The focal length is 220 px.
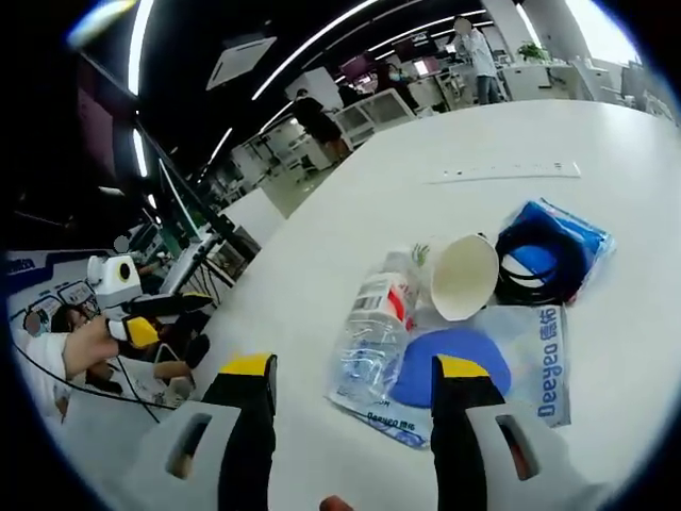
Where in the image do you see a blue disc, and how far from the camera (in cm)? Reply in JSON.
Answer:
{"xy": [424, 360], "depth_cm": 17.8}

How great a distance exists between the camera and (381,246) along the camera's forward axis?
342mm

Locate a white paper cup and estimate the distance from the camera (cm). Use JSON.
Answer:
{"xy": [465, 275], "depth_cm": 17.2}

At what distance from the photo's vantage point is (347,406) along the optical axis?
17.7 centimetres

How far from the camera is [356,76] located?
247.5 centimetres

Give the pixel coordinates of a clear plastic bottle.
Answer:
[372, 319]

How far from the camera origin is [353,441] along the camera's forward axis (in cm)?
15.9

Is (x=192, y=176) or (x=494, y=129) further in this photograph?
(x=192, y=176)

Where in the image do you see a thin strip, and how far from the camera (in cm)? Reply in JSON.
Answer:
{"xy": [511, 170], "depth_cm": 29.4}

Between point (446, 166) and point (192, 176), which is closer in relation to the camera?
point (446, 166)

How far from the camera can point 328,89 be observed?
4.068m

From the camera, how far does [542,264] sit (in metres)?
0.173

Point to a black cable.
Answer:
(548, 250)

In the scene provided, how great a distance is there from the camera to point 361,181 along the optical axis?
0.587 m

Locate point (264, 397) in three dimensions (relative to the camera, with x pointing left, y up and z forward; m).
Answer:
(0.030, -0.048, 0.064)

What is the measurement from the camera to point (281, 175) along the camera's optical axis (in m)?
4.597

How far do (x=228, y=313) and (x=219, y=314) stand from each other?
0.161 ft

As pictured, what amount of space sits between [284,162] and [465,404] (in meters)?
5.179

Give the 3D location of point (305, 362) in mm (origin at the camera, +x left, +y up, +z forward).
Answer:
(56, -129, 258)

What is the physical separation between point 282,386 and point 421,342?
184mm

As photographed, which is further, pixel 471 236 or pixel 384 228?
pixel 384 228

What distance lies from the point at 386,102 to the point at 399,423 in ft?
6.876
